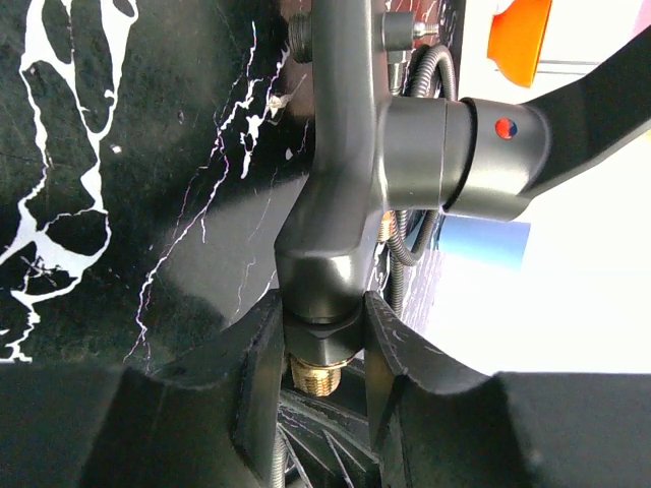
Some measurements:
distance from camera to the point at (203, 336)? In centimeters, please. 16.6 centimeters.
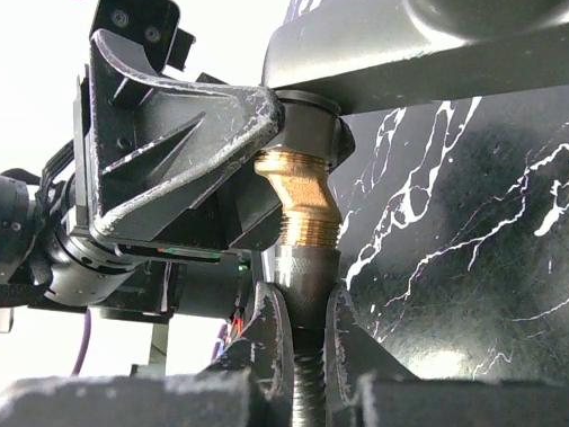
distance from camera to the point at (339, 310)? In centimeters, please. 11.3 centimeters.
